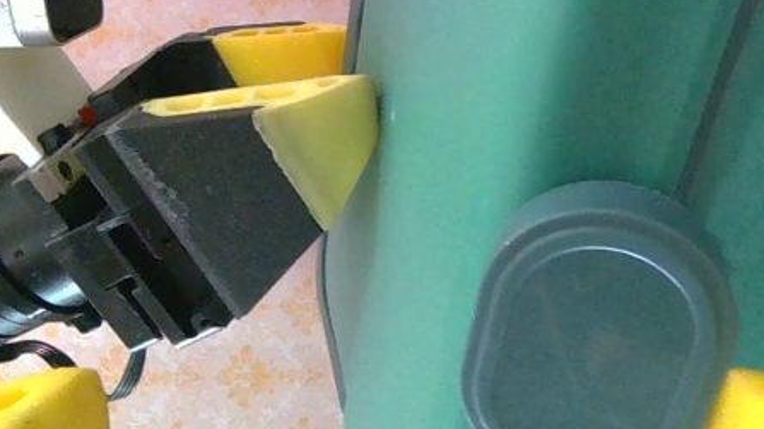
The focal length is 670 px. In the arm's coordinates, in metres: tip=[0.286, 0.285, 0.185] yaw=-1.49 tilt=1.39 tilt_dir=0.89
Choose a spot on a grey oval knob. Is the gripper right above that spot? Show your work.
Grey oval knob: at (595, 337)
Spot straight below the gripper: (512, 399)
Gap right in the image ≈ 0.009 m
Gap up in the image ≈ 0.009 m
Image right, in the arm's axes = (cos(yaw), sin(yaw)) = (cos(-1.49), sin(-1.49)) = (0.081, -0.997)
Image up, in the arm's axes = (-sin(yaw), cos(yaw)) = (0.997, 0.081)
Move = gap right × image right + gap up × image up = 0.009 × (0.081, -0.997) + 0.009 × (0.997, 0.081) = (0.010, -0.008) m
Goal = tip + move = (0.286, 0.285) + (0.010, -0.008) = (0.296, 0.277) m
Distance to move = √(0.010² + (-0.008)²) = 0.013 m
Lined up (within 0.02 m)? 0.013 < 0.02, so yes
